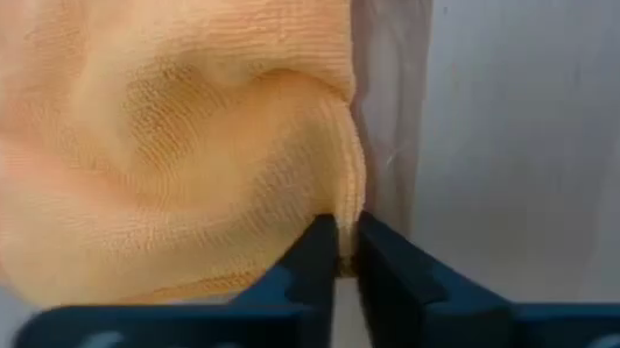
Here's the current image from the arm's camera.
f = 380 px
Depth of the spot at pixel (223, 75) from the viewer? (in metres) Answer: It's roughly 0.101 metres from the lens.
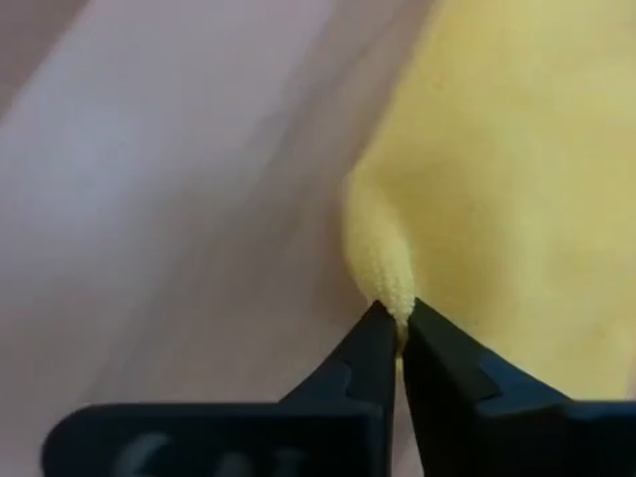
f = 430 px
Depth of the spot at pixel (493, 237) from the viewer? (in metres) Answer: It's roughly 0.124 metres from the lens.
